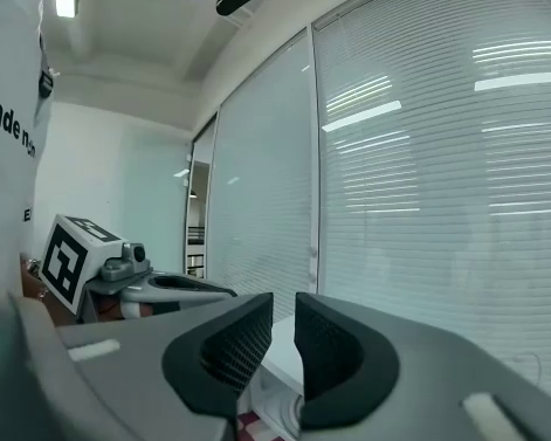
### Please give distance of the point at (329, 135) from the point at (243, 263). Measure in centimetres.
Approx. 83.0 cm.

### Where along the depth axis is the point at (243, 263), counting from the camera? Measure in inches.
Approx. 41.1 in.

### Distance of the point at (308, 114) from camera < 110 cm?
Yes.

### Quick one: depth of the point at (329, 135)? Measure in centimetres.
Approx. 61.4 cm.

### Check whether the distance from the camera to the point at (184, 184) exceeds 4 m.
No.

